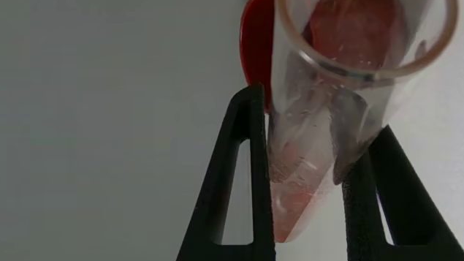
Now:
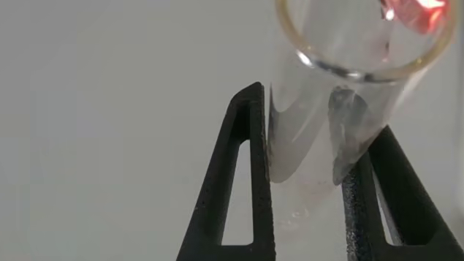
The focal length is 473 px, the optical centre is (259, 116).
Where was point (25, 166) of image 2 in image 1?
out of view
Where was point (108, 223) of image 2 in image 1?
out of view
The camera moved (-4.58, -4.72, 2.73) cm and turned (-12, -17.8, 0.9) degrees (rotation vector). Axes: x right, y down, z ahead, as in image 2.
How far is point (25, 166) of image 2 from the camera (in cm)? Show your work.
Same point in image 1: out of view, so can't triangulate
Depth ≈ 39.6 cm
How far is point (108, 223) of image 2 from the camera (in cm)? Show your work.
Same point in image 1: out of view, so can't triangulate
Depth ≈ 44.2 cm
